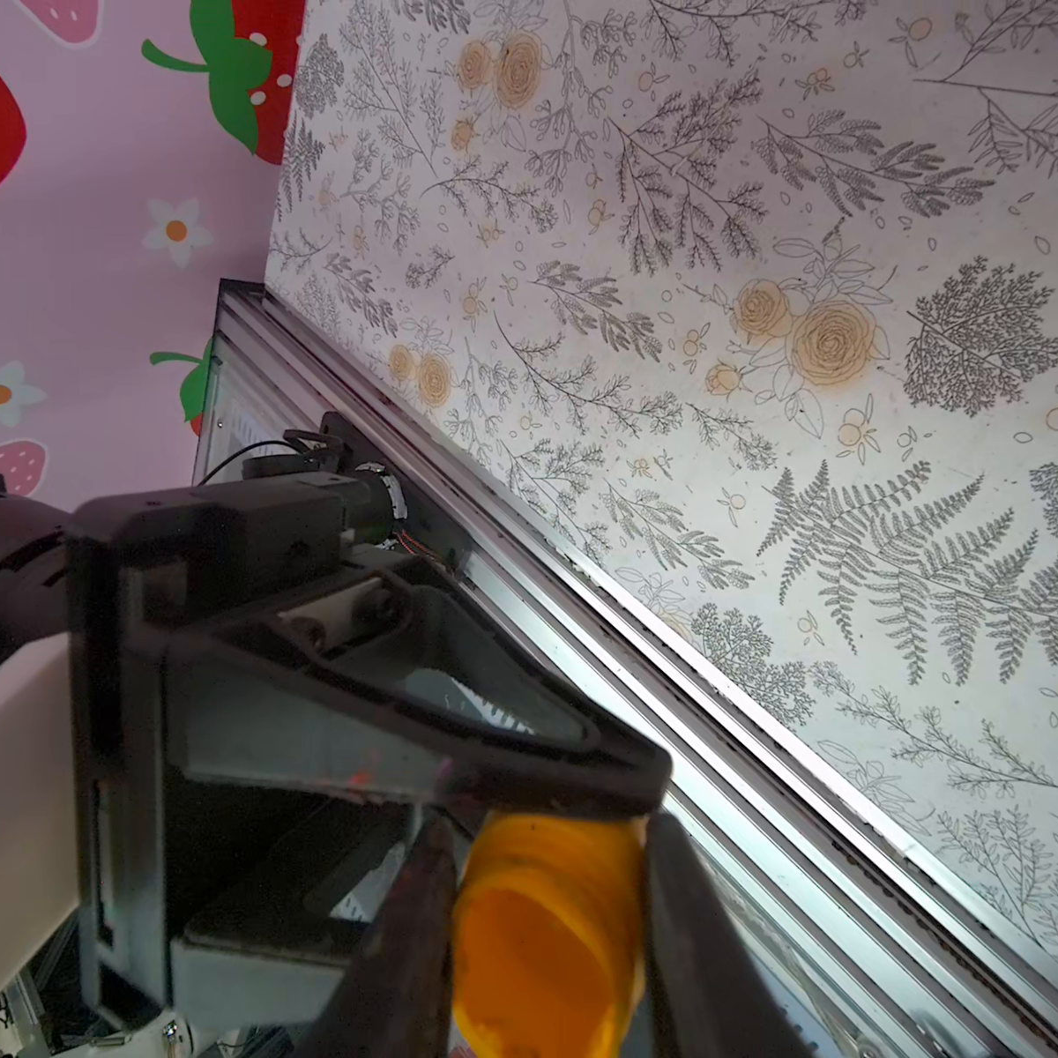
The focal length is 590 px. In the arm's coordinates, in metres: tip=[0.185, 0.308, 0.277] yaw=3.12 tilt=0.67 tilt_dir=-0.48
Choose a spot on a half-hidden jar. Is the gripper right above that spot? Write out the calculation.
Half-hidden jar: at (547, 935)
Spot straight below the gripper: (549, 857)
Offset right in the picture ≈ 0.010 m
Offset up in the picture ≈ 0.001 m
Picture right, in the arm's axes = (cos(yaw), sin(yaw)) = (cos(3.12), sin(3.12)) = (-1.000, 0.022)
Picture up, in the arm's axes = (-sin(yaw), cos(yaw)) = (-0.022, -1.000)
Move = offset right · picture right + offset up · picture up = 0.010 · (-1.000, 0.022) + 0.001 · (-0.022, -1.000) = (-0.010, -0.001) m
New position = tip + move = (0.185, 0.308) + (-0.010, -0.001) = (0.175, 0.307) m
Distance to move = √((-0.010)² + (-0.001)²) = 0.010 m
Lined up (within 0.02 m)? 0.010 < 0.02, so yes
